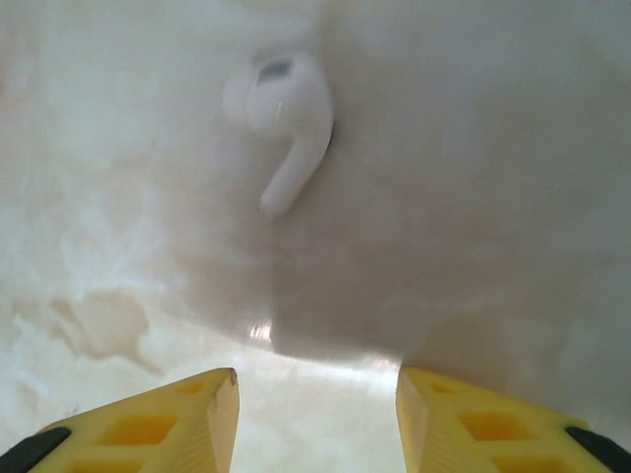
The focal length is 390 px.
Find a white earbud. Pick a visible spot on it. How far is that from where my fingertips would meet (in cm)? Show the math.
Where the fingertips would meet: at (318, 387), depth: about 9.3 cm
White earbud: at (279, 99), depth: about 8.4 cm
Ahead = object depth - fingertip depth = 8.4 - 9.3 = -0.9 cm
Right of the fingertips: about -0.9 cm
Down from the fingertips: about -6.6 cm
Total distance = sqrt(ahead^2 + right^2 + down^2) = sqrt((-0.9)^2 + (-0.9)^2 + (-6.6)^2) = 6.7 cm
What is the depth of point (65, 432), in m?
0.063
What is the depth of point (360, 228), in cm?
8.6
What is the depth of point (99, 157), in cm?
10.5
